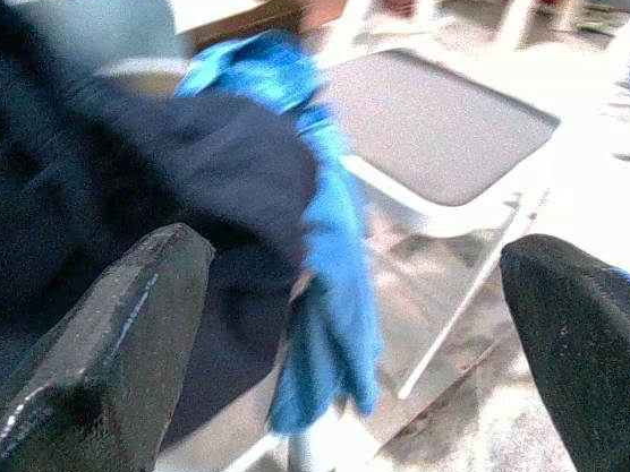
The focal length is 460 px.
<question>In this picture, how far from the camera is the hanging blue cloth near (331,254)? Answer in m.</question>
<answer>0.268 meters.</answer>
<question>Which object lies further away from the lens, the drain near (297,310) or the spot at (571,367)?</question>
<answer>I can't spot any drain.</answer>
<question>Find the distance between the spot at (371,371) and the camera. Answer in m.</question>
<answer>0.350 meters.</answer>
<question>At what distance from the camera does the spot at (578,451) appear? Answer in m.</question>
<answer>0.076 meters.</answer>
